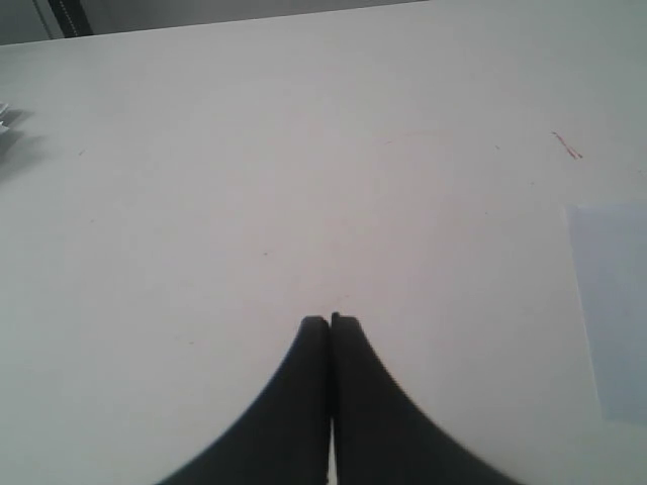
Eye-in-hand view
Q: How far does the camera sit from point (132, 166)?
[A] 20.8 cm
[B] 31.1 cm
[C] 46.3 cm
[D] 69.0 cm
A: [C]
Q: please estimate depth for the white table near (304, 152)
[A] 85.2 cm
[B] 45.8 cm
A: [B]
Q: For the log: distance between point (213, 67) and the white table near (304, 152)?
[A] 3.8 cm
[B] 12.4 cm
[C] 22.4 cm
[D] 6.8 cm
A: [C]
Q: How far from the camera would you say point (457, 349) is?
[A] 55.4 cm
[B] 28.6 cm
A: [B]
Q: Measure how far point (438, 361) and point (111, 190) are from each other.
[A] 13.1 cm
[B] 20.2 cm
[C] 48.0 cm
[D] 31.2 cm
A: [D]
